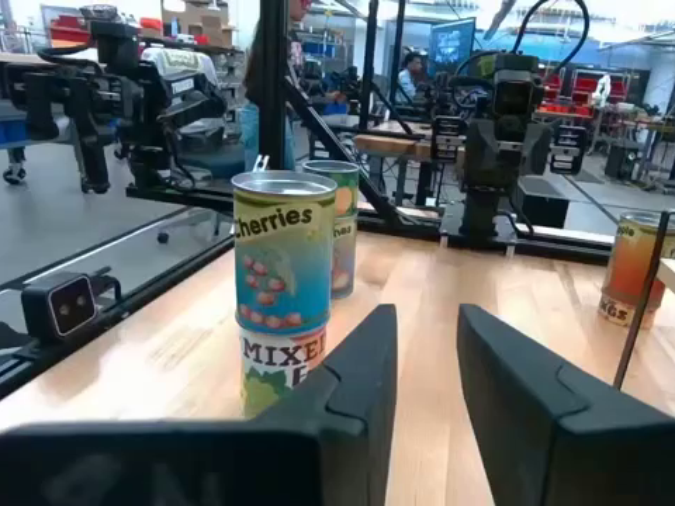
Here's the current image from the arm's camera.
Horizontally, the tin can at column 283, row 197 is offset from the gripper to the left.
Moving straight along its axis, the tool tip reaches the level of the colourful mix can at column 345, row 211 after 395 mm.
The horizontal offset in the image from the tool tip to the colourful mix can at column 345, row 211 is 62 mm to the left.
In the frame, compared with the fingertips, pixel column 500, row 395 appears lower.
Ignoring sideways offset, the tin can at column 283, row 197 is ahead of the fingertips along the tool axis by 169 mm.
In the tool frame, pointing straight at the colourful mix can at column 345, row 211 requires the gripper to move down.
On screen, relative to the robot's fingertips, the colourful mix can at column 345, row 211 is higher.
